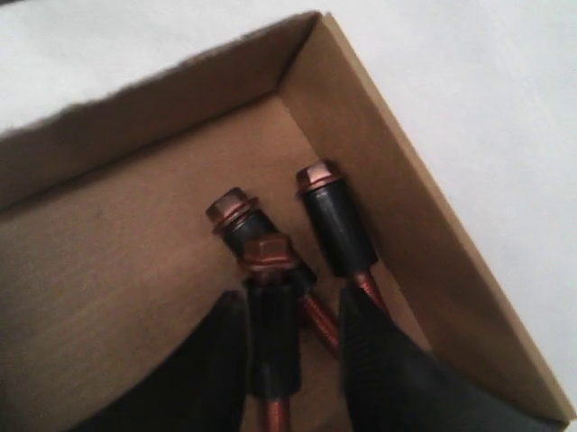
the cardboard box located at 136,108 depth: 0.128 metres
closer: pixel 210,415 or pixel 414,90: pixel 210,415
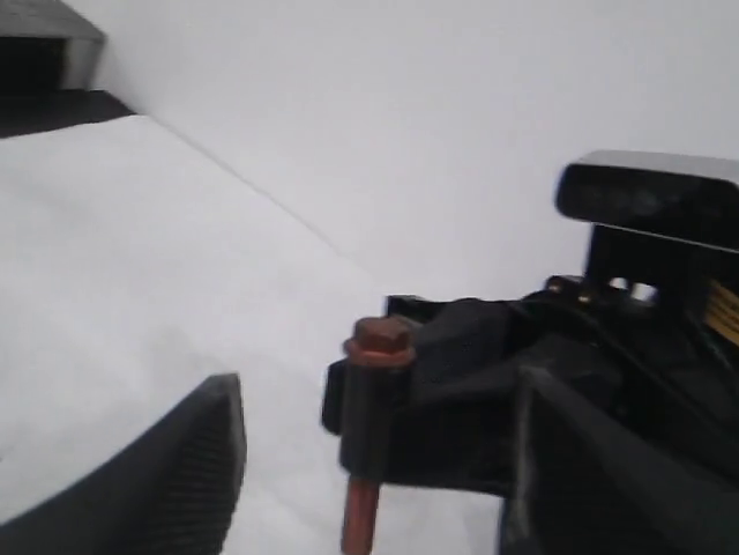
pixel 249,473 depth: 0.393 metres
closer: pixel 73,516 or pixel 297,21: pixel 73,516
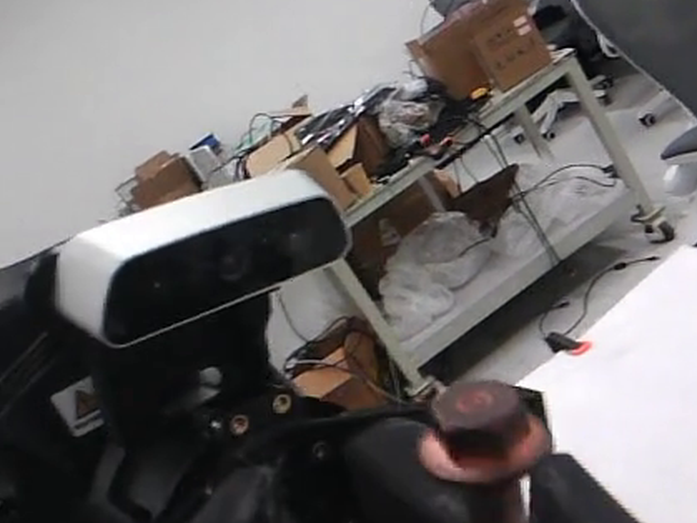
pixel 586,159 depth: 3.110 metres
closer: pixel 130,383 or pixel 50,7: pixel 130,383
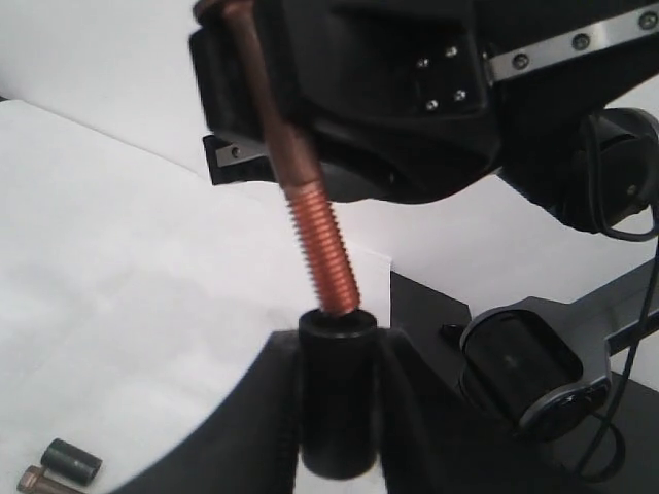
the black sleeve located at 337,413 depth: 0.102 metres
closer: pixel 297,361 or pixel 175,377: pixel 297,361
